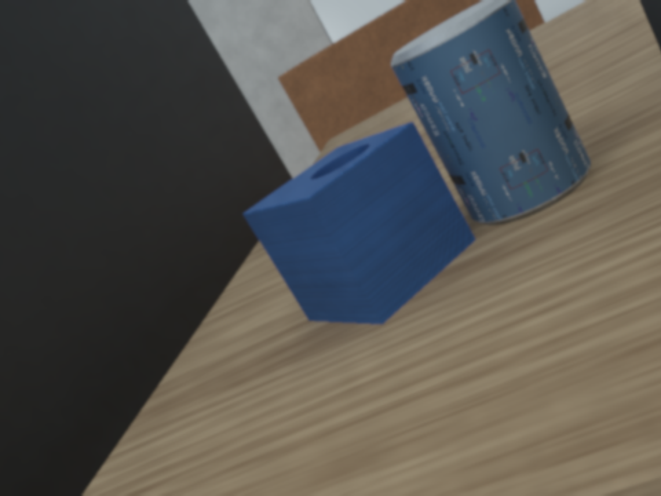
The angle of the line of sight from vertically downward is 76°.
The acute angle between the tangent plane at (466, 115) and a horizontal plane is 90°.
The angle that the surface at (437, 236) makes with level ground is 90°.
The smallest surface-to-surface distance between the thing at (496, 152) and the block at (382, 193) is 11 mm.
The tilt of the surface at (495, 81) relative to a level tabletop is 90°.
